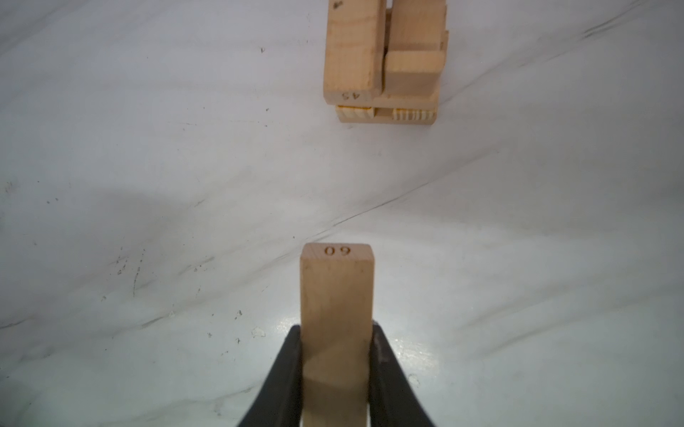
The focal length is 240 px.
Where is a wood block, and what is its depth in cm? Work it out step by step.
Position in the image: (336, 267)
Endpoints: (301, 335), (371, 335)
Size in pixels = 371 - 301 = 70 px
Physical size ≈ 2.4 cm
Depth = focal length * physical size / size in pixels = 240 * 2.4 / 70 = 8.2 cm
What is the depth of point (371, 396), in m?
0.081
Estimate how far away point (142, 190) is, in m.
0.248
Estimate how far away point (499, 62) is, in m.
0.183
